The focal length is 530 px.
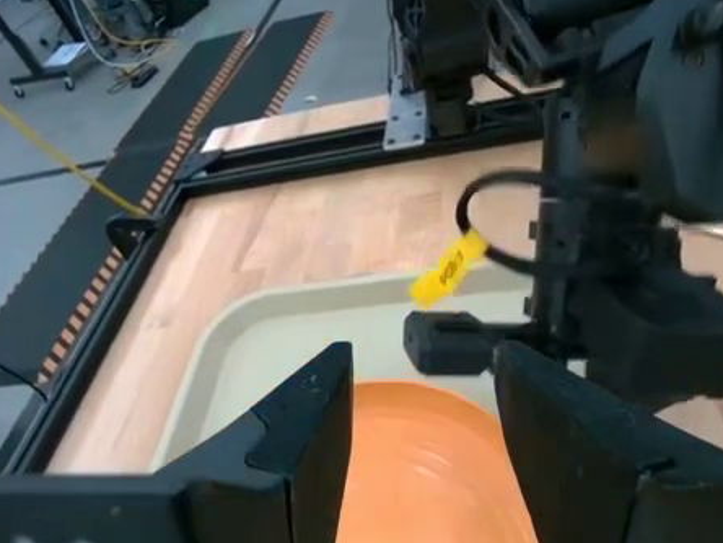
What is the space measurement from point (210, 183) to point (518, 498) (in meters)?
0.570

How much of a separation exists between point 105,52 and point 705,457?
5634 millimetres

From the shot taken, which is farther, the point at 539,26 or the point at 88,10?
the point at 88,10

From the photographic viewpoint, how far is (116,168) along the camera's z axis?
10.225ft

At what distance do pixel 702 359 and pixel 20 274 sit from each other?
3023 millimetres

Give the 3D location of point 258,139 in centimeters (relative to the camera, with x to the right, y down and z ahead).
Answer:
(-15.2, -19.4, 78.7)

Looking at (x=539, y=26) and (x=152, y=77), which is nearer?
(x=539, y=26)

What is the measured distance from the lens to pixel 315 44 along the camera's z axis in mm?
3638

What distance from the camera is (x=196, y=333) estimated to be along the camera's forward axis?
548mm

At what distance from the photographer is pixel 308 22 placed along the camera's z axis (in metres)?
4.010

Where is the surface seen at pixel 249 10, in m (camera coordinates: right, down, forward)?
(-0.968, -2.268, 4.653)

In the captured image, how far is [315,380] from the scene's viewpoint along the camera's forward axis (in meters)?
0.086

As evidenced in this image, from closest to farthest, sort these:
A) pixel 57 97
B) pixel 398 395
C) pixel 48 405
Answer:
pixel 398 395
pixel 48 405
pixel 57 97

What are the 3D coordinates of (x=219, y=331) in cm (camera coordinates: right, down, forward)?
(-13.7, 5.8, 51.2)

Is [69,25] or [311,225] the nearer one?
[311,225]

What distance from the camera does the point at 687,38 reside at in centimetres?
16.0

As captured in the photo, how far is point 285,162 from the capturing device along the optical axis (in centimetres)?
71.2

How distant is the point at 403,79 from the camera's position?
2.431 ft

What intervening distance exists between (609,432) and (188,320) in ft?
1.795

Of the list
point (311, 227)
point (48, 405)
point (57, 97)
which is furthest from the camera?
point (57, 97)

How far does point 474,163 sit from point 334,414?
571 millimetres

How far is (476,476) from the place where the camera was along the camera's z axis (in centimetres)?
34.4

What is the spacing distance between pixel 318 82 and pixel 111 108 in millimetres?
1712
